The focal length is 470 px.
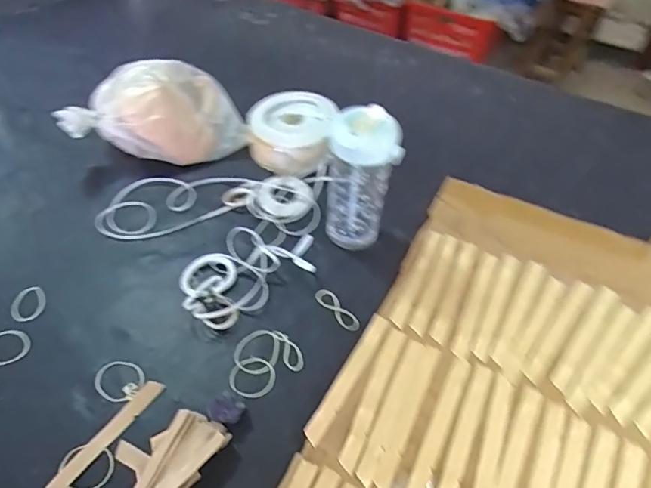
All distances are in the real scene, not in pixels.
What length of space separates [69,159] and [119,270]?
0.294 meters

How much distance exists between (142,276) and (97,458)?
0.247m

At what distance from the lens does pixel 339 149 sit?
57.5cm

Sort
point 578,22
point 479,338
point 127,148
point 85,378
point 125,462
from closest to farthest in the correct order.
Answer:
point 125,462 < point 85,378 < point 479,338 < point 127,148 < point 578,22

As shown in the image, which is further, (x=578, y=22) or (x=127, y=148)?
(x=578, y=22)

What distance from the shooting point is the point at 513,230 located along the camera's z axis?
2.476 ft

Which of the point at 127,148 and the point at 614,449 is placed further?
the point at 127,148

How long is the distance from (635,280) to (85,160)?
0.918 metres

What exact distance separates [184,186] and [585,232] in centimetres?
65.7

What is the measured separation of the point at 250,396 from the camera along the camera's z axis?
569 mm

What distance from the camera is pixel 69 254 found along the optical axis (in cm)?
69.1

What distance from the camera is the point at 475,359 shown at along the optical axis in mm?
609

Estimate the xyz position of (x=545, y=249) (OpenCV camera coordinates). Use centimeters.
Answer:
(33.6, 0.9, 73.5)

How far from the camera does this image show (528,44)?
2.370 m

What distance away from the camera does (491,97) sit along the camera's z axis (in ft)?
3.324

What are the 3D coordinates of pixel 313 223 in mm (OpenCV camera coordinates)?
(-20, -33, 748)

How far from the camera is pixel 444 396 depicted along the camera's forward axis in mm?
572

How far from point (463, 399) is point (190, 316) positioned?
1.207 feet

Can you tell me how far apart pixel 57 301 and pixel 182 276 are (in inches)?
6.90

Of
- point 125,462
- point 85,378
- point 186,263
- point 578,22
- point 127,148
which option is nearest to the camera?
point 125,462

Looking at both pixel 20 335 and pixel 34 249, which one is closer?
pixel 20 335

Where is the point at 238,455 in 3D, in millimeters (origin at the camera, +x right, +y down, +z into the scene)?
(-99, 241, 525)

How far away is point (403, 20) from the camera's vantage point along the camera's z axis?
2.380m
